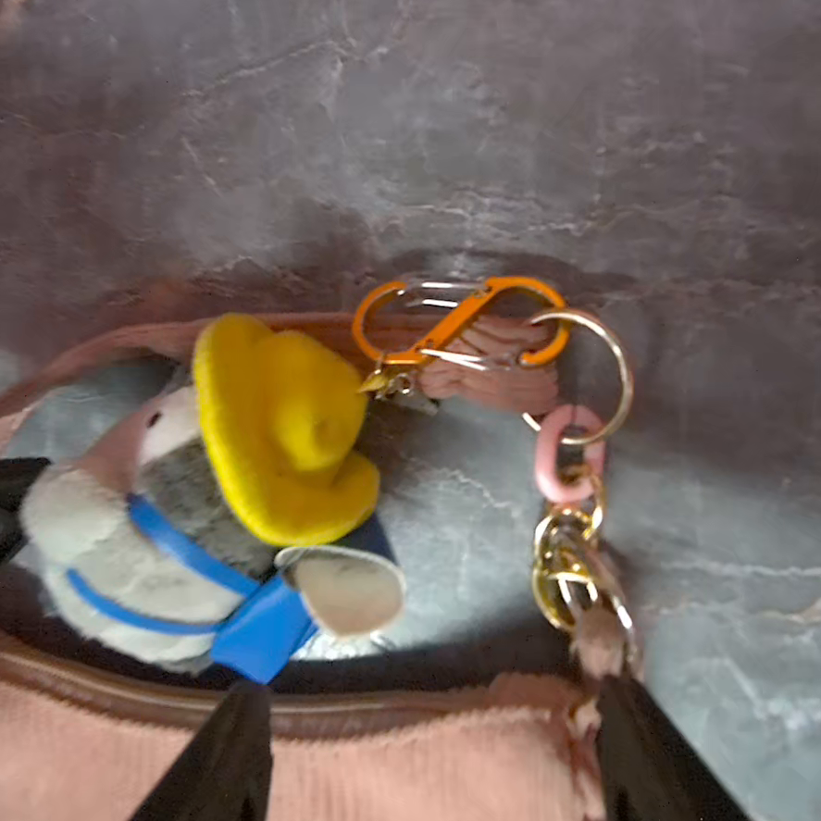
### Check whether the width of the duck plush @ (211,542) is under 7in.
Yes

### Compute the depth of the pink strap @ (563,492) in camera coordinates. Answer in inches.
6.1in

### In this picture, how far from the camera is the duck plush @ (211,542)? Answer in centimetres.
13.4cm

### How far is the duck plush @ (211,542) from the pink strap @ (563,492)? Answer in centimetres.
8.3cm

